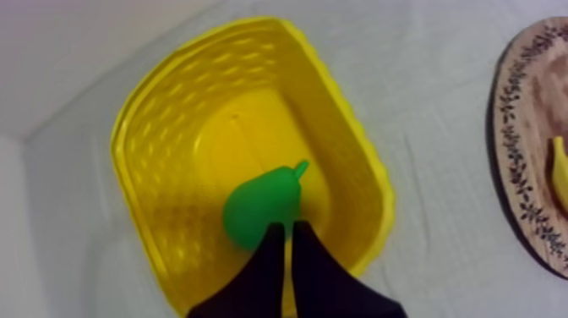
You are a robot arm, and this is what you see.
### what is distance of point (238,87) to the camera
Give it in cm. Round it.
Around 35 cm.

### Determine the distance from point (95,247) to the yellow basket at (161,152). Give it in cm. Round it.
~20 cm

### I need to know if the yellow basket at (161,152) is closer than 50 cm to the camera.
Yes.

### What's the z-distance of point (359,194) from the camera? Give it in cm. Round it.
I'd say 24 cm.

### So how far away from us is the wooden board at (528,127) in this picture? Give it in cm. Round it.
Somewhere near 28 cm.

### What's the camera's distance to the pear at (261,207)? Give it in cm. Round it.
Its depth is about 33 cm.

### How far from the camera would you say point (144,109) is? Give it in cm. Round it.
Depth: 29 cm.

